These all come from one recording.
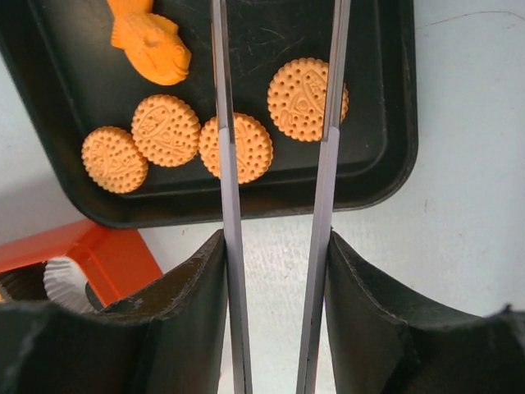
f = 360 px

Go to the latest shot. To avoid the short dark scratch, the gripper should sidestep left.
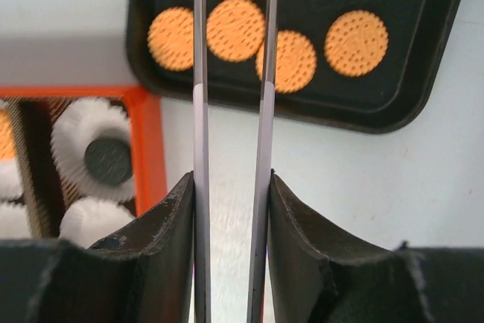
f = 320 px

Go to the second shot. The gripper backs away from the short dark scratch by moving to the left.
